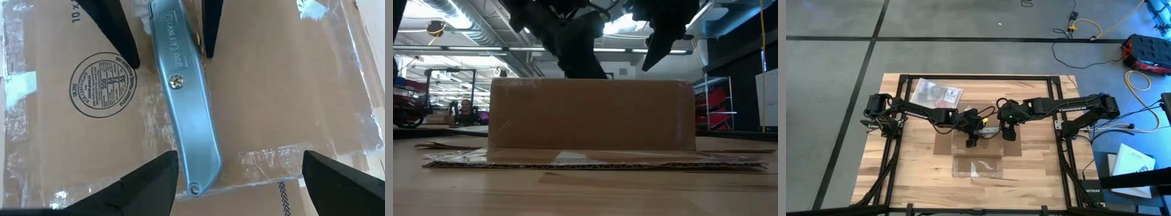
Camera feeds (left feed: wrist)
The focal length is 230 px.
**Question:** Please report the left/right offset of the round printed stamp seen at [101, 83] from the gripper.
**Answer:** 9.6 cm to the left

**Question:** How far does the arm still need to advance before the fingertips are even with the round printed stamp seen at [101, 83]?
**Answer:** 6.8 cm

